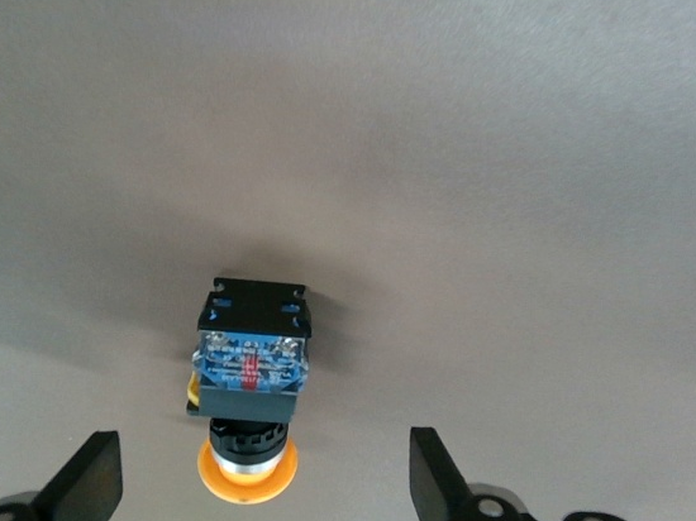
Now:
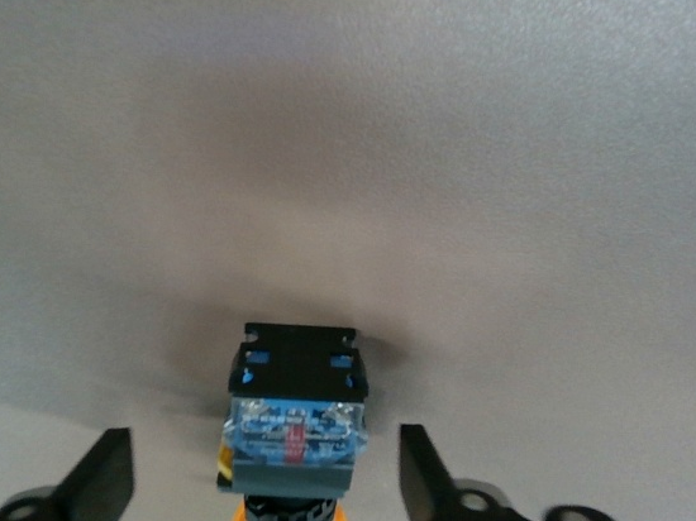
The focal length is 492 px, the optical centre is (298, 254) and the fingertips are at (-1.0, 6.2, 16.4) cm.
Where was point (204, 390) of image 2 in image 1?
[178, 336]
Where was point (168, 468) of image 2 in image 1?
[147, 407]
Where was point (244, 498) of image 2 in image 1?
[210, 424]
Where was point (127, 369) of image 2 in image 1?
[113, 315]
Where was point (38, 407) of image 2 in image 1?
[35, 347]
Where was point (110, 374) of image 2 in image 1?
[99, 319]
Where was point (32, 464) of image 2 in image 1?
[28, 399]
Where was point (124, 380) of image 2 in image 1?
[111, 324]
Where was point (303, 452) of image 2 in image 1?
[256, 379]
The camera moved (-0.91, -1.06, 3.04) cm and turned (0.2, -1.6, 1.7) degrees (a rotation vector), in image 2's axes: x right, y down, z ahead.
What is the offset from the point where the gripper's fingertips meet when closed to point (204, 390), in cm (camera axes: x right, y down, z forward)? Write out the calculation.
Same point in image 1: (178, 336)
Lens distortion: small
Corrected for the turn = (178, 336) rotated by (-0.2, 1.6, -1.7) degrees = (195, 341)
Shift in y = 341 - 390 = -49 px
Pixels from centre = 341 - 254 = 87 px
Depth = (focal length * move down - pixels from centre * move ahead) / shift = (492 * (-1.06) - 87 * 3.04) / (-49) = (-521.52 - 264.48) / (-49) = -786 / (-49) = 16.0 cm
Right of the camera = (x - centre x) * depth / focal length = (204 - 298) * 16.0 / 492 = -3.1 cm
Down from the camera = (y - centre y) * depth / focal length = (390 - 254) * 16.0 / 492 = 4.4 cm
From the fingertips = (right, down, depth) - fingertips = (-3.1, 4.4, 16.0) - (-1.0, 6.2, 16.4) = (-2.1, -1.8, -0.4) cm
Between the fingers? no
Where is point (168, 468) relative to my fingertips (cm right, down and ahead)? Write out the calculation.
Same point in image 1: (147, 407)
Lens distortion: small
Corrected for the turn = (147, 407) rotated by (-0.2, 1.6, -1.7) degrees = (166, 412)
Shift in y = 412 - 468 = -56 px
Pixels from centre = 412 - 254 = 158 px
Depth = (focal length * move down - pixels from centre * move ahead) / shift = (492 * (-1.06) - 158 * 3.04) / (-56) = (-521.52 - 480.32) / (-56) = -1001.84 / (-56) = 17.9 cm
Right of the camera = (x - centre x) * depth / focal length = (168 - 298) * 17.9 / 492 = -4.7 cm
Down from the camera = (y - centre y) * depth / focal length = (468 - 254) * 17.9 / 492 = 7.8 cm
From the fingertips = (right, down, depth) - fingertips = (-4.7, 7.8, 17.9) - (-1.0, 6.2, 16.4) = (-3.7, 1.6, 1.5) cm
Between the fingers? maybe
